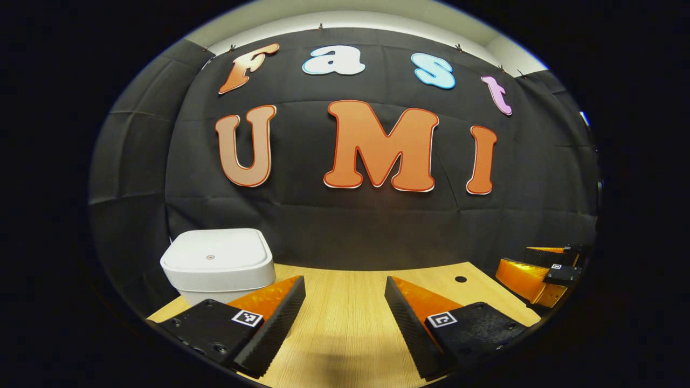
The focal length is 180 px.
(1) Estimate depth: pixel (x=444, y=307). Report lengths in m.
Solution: 0.076 metres
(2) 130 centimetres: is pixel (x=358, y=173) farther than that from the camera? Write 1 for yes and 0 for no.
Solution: 0
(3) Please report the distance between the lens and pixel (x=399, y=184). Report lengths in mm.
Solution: 559 millimetres
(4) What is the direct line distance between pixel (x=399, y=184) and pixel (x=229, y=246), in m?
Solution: 0.531 metres
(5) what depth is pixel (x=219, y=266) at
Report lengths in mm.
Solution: 202 millimetres
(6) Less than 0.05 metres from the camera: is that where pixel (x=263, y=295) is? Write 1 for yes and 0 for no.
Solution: 0
